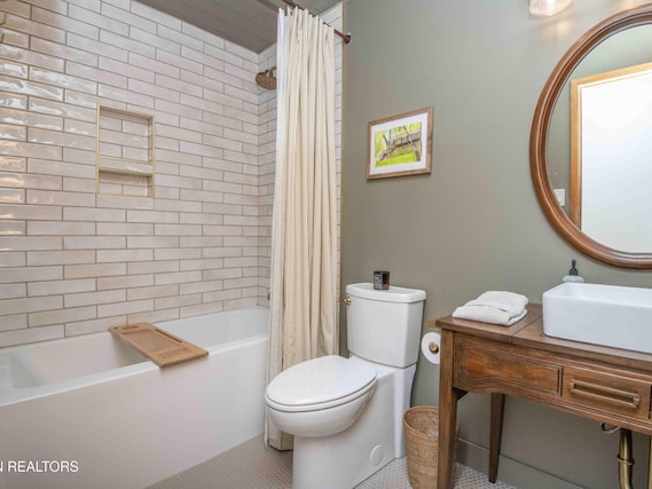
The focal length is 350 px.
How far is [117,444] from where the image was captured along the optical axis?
60.0 inches

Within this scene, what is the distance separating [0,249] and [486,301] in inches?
90.4

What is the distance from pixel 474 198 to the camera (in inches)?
63.5

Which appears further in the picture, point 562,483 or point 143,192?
point 143,192

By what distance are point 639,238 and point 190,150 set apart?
8.24ft

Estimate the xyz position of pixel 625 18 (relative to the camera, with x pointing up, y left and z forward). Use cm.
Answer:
(82, -109, 122)

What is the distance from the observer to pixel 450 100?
168cm

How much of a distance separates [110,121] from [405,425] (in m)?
2.37

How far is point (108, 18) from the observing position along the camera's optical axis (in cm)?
211

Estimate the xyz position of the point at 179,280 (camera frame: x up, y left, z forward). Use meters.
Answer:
(-0.24, 1.00, 2.44)

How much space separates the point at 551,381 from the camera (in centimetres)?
99

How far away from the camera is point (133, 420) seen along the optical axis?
61.5 inches

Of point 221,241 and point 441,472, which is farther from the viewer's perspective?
point 221,241

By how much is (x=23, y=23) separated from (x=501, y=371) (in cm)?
273

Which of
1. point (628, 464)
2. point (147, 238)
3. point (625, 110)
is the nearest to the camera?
point (628, 464)

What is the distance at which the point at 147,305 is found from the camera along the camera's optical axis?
2.31m

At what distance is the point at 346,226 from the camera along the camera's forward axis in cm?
221

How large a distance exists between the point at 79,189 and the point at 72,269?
0.45 metres

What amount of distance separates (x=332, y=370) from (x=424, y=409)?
1.73ft

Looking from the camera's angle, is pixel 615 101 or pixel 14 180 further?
pixel 14 180

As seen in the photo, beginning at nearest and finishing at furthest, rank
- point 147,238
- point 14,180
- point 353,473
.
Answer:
point 353,473 → point 14,180 → point 147,238

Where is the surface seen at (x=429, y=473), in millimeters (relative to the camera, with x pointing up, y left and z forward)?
(-970, -438, 1461)

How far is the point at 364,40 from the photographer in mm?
2066
